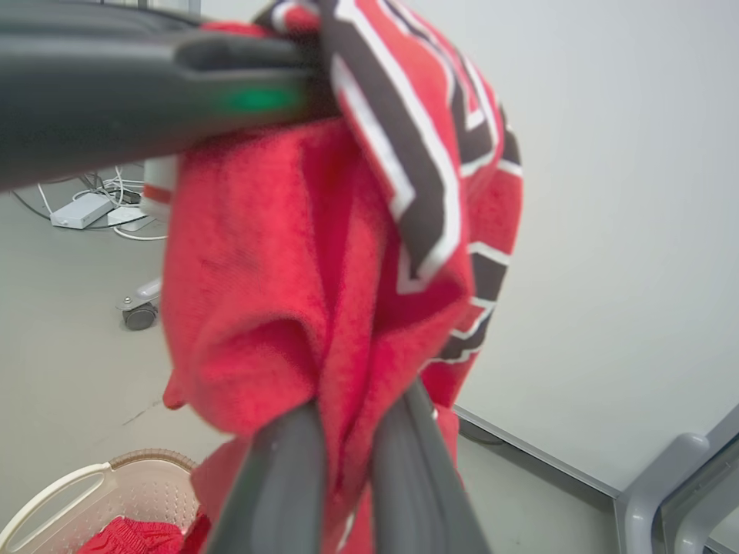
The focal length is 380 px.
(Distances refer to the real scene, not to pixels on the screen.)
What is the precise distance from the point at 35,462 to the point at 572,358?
79.5 centimetres

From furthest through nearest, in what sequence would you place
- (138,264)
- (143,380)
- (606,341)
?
1. (138,264)
2. (143,380)
3. (606,341)

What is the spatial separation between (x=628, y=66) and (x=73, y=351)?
0.964 metres

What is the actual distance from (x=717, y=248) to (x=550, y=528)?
48.7 cm

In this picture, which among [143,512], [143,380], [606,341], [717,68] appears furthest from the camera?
[143,380]

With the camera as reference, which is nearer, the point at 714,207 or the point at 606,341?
the point at 714,207

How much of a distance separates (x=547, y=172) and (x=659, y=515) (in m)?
0.564

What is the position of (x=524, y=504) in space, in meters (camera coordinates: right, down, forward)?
(0.260, 0.384, 0.637)

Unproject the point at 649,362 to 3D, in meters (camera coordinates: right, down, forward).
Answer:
(0.378, 0.115, 0.517)

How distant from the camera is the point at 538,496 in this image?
25.82 inches

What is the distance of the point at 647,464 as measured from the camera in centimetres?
57.0

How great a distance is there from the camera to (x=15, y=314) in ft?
2.355

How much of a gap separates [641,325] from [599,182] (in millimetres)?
199

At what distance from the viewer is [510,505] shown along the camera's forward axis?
0.631 m

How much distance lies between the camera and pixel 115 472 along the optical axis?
391mm

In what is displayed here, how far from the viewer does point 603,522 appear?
641 mm

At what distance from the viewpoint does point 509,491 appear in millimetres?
652

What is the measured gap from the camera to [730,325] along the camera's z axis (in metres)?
0.460

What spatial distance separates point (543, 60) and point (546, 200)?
0.549ft

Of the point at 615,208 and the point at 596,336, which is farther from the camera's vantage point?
the point at 596,336

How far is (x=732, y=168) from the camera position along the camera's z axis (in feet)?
1.333

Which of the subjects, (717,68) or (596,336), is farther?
(596,336)

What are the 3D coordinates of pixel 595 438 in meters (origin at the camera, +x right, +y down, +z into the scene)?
(0.350, 0.251, 0.592)
